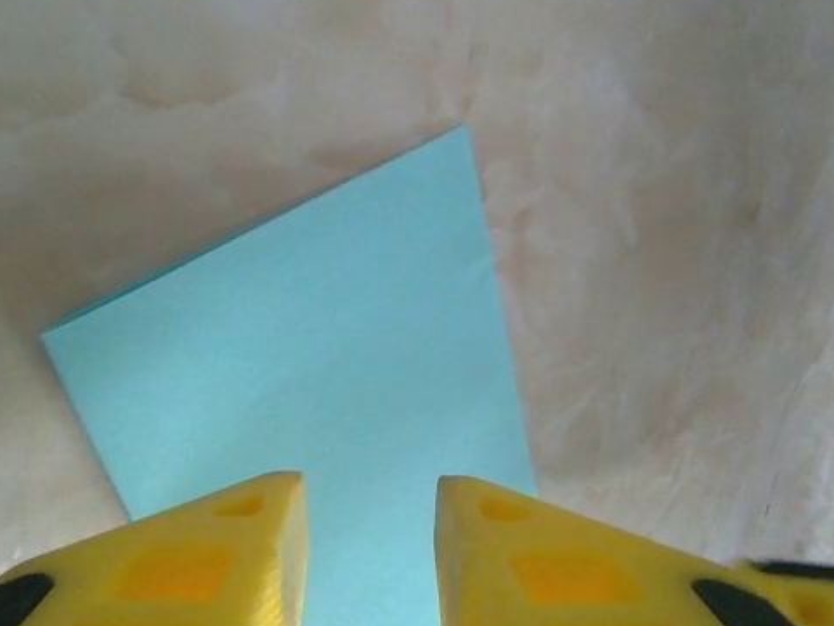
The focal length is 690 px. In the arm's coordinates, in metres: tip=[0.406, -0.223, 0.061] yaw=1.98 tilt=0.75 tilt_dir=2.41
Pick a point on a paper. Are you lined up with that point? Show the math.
Paper: pixel (330, 347)
Where the gripper would land if it went straight down: (218, 412)
Gap right in the image ≈ 0.025 m
Gap up in the image ≈ 0.008 m
Image right, in the arm's axes = (cos(yaw), sin(yaw)) = (cos(1.98), sin(1.98)) = (-0.398, 0.917)
Image up, in the arm's axes = (-sin(yaw), cos(yaw)) = (-0.917, -0.398)
Move = gap right × image right + gap up × image up = 0.025 × (-0.398, 0.917) + 0.008 × (-0.917, -0.398) = (-0.017, 0.020) m
New position = tip + move = (0.406, -0.223) + (-0.017, 0.020) = (0.389, -0.203) m
Length of the move = √((-0.017)² + 0.020²) = 0.026 m
Lined up (within 0.02 m)? 0.026 ≥ 0.02, so no
